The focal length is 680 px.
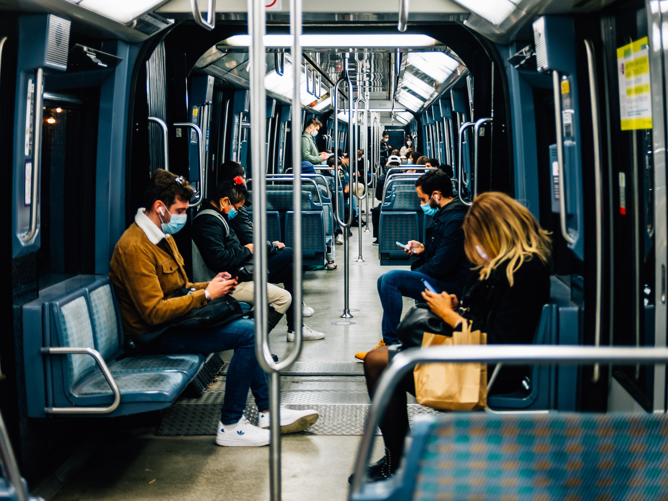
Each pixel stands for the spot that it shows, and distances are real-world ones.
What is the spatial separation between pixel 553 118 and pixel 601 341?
1400mm

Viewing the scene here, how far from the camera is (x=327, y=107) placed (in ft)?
65.6

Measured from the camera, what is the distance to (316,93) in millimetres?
13253

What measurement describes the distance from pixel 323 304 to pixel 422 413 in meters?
3.17

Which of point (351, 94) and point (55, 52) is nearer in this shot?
point (55, 52)

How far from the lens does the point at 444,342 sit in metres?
2.83

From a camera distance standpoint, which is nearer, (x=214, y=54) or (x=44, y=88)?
(x=44, y=88)

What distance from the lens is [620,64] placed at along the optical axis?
9.27 feet

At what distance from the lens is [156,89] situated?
15.5ft

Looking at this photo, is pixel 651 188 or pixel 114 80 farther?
pixel 114 80

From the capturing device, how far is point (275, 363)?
6.53 ft

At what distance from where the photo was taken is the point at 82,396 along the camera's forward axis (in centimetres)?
320

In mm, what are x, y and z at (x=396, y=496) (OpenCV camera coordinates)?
(145, 570, 1572)

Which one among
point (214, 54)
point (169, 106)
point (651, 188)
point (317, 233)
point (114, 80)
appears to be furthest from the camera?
point (317, 233)

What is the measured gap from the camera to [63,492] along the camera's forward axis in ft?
10.3

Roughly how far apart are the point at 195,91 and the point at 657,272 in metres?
5.58

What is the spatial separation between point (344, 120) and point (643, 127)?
21010 millimetres

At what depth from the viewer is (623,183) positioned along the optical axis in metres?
2.91

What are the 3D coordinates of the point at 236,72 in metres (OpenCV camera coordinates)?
(-1.15, -2.10, 8.05)

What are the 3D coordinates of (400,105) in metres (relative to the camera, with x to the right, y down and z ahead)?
(2.06, -4.52, 21.12)

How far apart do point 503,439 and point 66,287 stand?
272 cm

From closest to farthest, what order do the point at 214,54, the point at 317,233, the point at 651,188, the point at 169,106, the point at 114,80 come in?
1. the point at 651,188
2. the point at 114,80
3. the point at 169,106
4. the point at 214,54
5. the point at 317,233

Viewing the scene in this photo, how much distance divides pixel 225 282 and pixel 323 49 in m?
2.63
